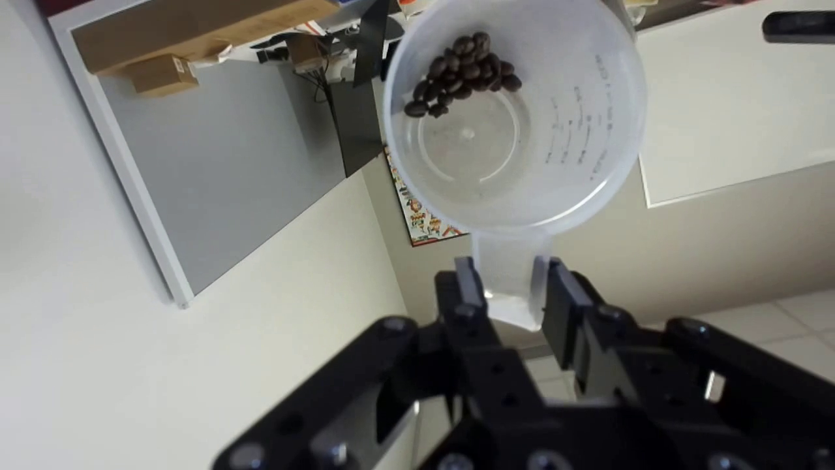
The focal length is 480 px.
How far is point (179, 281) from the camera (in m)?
0.996
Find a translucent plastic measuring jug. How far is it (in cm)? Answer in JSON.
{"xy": [514, 165], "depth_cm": 19.6}
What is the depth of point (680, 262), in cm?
311.4
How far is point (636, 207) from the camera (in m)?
2.956
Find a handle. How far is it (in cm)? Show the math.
Pixel: (511, 256)
Endpoints: (511, 323), (512, 235)
Apparent span = sqrt((512 - 511)**2 + (323 - 235)**2) = 88 px
Physical span ~ 3.1 cm
Depth = focal length * physical span / apparent span = 480 * 3.1 / 88 = 16.9 cm
